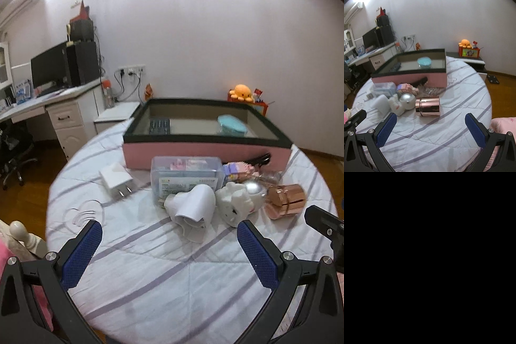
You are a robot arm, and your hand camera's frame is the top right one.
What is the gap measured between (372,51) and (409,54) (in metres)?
1.230

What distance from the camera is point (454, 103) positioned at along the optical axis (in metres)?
0.203

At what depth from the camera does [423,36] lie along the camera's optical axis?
123.1 centimetres

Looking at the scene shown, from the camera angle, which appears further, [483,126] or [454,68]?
[454,68]

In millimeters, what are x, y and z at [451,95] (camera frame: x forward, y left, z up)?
(223, -62, -27)

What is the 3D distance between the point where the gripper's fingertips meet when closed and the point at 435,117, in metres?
0.062

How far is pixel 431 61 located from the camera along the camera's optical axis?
397 millimetres

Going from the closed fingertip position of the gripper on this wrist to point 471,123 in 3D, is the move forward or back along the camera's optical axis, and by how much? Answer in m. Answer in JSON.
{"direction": "back", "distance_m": 0.041}

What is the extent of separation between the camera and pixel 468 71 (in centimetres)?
30.4

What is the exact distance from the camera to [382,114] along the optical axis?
0.198 m

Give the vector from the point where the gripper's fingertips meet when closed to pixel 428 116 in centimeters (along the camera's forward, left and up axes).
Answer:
(5.7, 0.5, -2.8)

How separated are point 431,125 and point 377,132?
0.127 meters

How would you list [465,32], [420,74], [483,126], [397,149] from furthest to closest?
[465,32] > [420,74] > [397,149] > [483,126]

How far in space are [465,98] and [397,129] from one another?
19.6cm

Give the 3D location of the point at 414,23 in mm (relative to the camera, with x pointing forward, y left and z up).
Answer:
(1075, 271, 1077)

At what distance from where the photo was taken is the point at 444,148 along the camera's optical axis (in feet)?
0.403

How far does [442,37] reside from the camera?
47.54 inches

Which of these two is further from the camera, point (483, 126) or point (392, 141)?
point (392, 141)

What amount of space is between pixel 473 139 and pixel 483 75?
4.030ft

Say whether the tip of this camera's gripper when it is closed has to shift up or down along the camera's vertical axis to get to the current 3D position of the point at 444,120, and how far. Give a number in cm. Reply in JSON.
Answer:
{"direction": "down", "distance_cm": 3.3}

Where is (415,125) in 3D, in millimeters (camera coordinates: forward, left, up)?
(169, 33, -90)

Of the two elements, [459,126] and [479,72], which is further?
[479,72]

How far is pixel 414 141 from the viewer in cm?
14.1

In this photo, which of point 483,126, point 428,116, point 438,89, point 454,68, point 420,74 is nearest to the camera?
point 483,126

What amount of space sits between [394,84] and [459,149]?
0.746 ft

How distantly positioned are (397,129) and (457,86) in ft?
0.693

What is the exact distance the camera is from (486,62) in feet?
4.299
